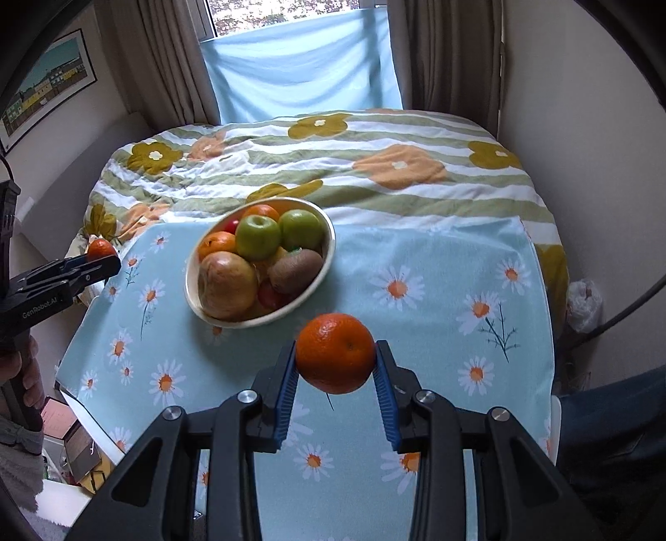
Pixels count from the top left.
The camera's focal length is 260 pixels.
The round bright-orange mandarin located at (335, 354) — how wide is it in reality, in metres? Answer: 0.034 metres
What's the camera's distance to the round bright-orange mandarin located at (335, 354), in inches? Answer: 4.0 inches
